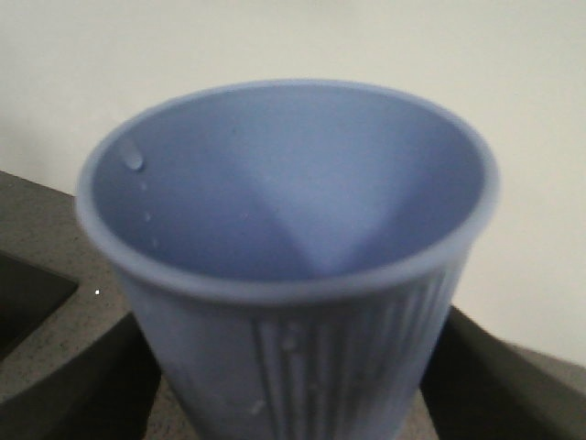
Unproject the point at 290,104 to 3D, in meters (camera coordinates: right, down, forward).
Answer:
(-0.001, -0.027, 0.115)

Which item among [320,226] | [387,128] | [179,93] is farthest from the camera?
[179,93]

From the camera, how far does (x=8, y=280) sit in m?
0.360

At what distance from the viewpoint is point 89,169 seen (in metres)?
0.091

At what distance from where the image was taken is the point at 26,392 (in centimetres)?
7.5

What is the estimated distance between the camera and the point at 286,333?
0.063 metres

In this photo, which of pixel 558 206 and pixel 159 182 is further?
pixel 558 206

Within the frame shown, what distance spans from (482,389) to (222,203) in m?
0.075

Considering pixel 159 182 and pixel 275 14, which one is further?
pixel 275 14

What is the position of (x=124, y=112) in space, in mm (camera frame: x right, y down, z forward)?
(-156, -89, 411)

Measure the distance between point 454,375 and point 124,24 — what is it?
0.380 metres

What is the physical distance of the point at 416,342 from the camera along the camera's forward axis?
79mm

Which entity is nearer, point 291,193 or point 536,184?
point 291,193

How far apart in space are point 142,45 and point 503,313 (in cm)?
38.7

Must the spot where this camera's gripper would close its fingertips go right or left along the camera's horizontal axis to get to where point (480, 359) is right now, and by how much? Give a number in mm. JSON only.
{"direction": "right", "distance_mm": 33}

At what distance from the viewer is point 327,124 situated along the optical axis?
11.6 cm

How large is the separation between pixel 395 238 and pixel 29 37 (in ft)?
1.373

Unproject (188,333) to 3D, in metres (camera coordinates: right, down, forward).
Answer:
(-0.016, 0.019, 0.068)

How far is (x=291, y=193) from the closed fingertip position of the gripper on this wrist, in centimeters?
3.8

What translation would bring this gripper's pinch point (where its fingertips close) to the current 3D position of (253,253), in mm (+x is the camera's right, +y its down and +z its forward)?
(-14, -19, 16)

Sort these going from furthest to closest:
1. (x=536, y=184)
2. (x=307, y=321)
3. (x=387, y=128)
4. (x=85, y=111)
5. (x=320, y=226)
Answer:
(x=85, y=111) > (x=536, y=184) > (x=320, y=226) > (x=387, y=128) > (x=307, y=321)

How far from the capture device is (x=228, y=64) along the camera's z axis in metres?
0.365

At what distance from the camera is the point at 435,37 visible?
0.306 meters

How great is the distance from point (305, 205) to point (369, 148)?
0.084ft

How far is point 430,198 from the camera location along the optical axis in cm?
10.1

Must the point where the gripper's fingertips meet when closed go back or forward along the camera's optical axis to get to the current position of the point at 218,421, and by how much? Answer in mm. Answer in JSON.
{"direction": "back", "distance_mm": 33}

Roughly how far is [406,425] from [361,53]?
0.884ft
